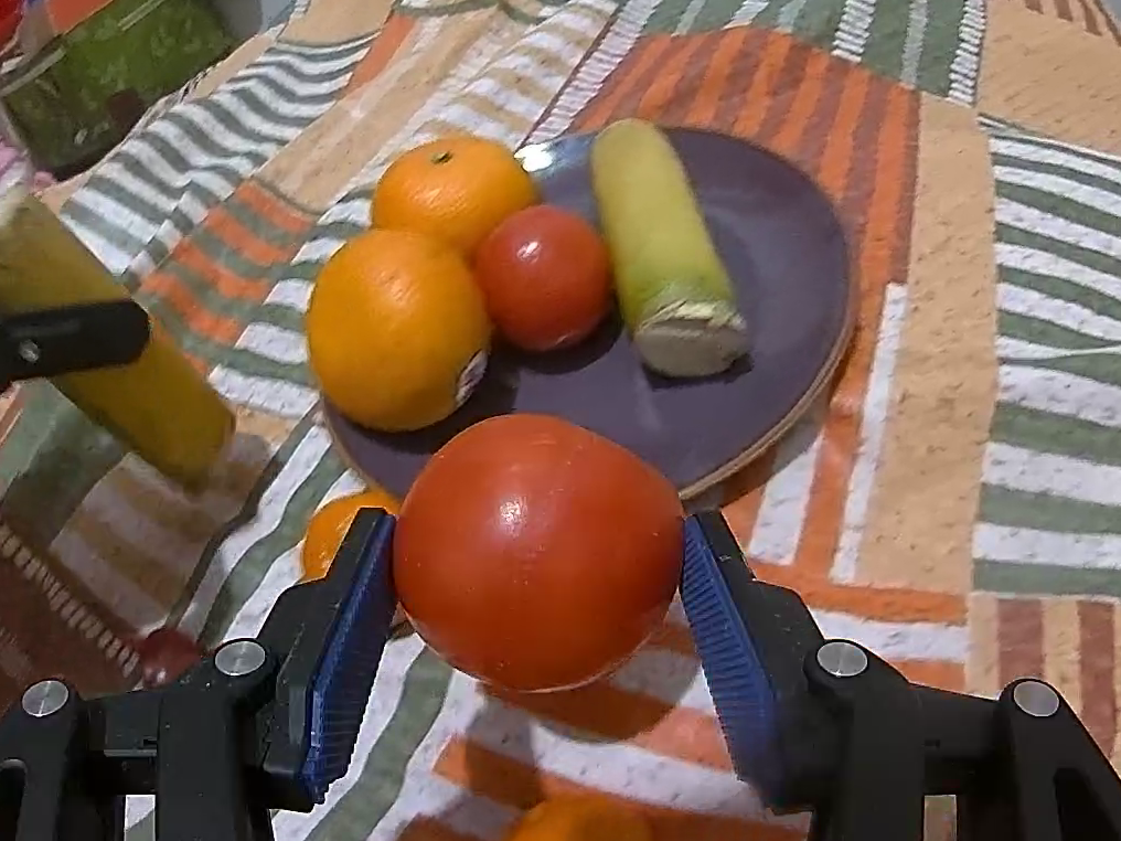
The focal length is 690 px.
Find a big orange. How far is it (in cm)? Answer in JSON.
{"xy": [397, 316], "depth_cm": 19.4}
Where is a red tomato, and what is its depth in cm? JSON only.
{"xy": [538, 545], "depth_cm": 9.8}
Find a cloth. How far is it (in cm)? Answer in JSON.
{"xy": [1071, 460], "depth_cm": 15.7}
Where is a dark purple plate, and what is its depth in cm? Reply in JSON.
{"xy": [777, 231], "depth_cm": 22.7}
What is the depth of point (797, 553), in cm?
16.8
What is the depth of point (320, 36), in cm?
48.0
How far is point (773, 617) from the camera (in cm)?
8.5
